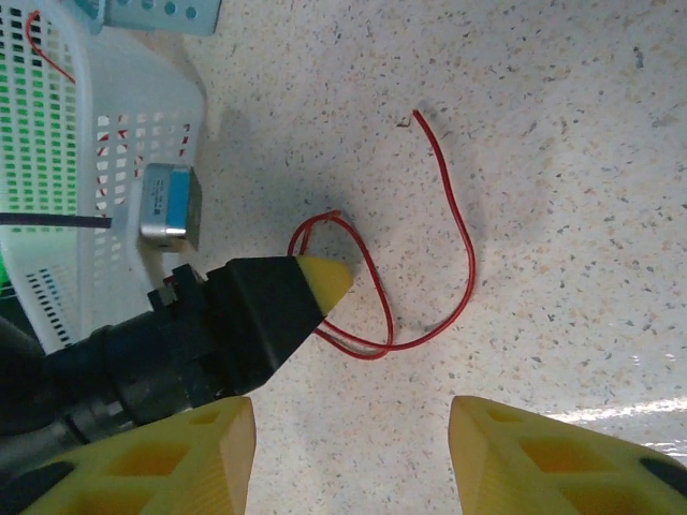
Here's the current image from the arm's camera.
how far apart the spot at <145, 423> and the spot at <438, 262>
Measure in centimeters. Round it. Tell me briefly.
Around 17 centimeters, point to point.

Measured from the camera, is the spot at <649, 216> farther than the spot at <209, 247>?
no

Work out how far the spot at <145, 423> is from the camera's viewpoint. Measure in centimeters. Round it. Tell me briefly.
20 centimeters, roughly.

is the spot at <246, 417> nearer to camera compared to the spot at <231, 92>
yes

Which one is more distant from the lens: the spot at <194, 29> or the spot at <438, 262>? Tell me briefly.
Farther: the spot at <194, 29>

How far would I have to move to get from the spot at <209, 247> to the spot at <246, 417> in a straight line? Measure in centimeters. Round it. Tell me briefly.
Straight line: 31 centimeters.

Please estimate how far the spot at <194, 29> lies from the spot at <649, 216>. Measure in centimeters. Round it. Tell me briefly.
Around 31 centimeters.

